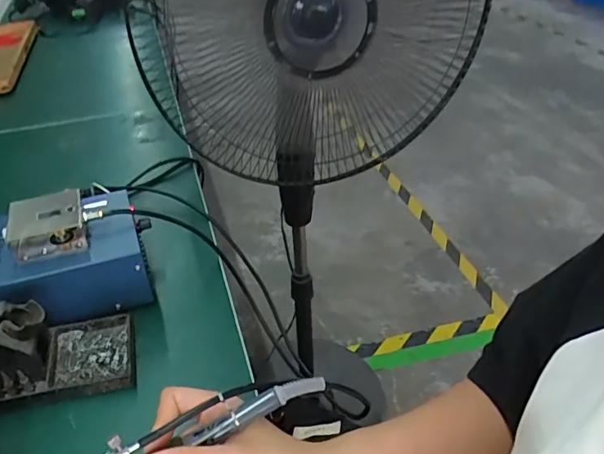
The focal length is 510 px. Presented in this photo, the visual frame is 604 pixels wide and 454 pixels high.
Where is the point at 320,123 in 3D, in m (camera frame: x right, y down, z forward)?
(0.023, -0.140, 0.719)

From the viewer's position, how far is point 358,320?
4.841 feet

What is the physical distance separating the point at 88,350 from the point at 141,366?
49 millimetres

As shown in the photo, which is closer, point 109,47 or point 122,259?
point 122,259

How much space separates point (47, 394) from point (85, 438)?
5.0 cm

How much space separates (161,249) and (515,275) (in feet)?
4.377

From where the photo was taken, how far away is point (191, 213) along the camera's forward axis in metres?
0.602

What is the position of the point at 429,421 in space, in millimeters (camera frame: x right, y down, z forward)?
(89, 137, 358)

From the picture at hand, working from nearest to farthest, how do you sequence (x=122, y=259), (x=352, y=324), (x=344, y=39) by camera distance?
(x=122, y=259), (x=344, y=39), (x=352, y=324)

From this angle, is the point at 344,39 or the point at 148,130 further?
the point at 148,130

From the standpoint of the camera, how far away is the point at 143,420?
413mm

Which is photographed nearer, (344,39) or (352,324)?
(344,39)

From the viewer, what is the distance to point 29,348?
0.383 m

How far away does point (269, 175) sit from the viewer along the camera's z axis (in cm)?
72.3

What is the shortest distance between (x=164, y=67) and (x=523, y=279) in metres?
1.366

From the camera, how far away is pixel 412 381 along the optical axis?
1.330m

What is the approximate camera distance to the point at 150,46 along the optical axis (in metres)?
0.580

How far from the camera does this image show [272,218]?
1.984 meters

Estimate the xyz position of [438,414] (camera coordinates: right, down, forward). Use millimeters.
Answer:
(96, 134, 364)

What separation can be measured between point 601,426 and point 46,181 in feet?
2.789

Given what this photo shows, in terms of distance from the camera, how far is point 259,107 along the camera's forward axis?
2.100 feet

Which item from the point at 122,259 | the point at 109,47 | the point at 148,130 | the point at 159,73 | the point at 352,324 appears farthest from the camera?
the point at 352,324

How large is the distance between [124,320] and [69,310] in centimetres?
5.2
